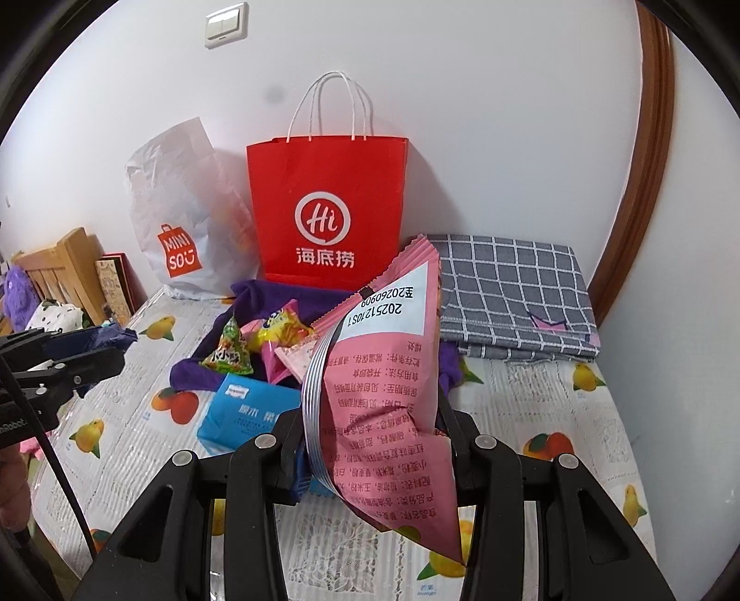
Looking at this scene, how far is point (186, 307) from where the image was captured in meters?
0.458

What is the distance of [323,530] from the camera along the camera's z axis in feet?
0.695

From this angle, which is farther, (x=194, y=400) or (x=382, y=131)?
(x=382, y=131)

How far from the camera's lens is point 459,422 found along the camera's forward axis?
85 mm

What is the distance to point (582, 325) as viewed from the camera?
1.317 feet

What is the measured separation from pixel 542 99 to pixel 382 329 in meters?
0.513

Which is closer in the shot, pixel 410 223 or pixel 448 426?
pixel 448 426

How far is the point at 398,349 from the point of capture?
7.6cm

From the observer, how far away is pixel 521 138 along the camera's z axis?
14.54 inches

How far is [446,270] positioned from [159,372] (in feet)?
1.620

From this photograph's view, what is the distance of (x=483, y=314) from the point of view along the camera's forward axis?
40.2 centimetres

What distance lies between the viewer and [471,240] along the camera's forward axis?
49.5 cm

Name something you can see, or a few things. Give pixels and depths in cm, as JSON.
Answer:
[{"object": "blue tissue pack", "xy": [245, 412], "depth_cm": 24.8}, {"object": "pink snack bag", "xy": [389, 398], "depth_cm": 7.1}, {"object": "folded grey checked cloth", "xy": [509, 296], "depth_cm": 44.1}]

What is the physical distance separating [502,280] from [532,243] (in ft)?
0.372

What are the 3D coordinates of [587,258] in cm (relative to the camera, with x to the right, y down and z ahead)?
(46.3, -12.3, 49.2)

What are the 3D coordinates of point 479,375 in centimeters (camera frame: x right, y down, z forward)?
(14.5, 8.5, 37.5)

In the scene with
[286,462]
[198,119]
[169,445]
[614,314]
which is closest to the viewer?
[286,462]

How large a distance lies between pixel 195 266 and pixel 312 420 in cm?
46.7
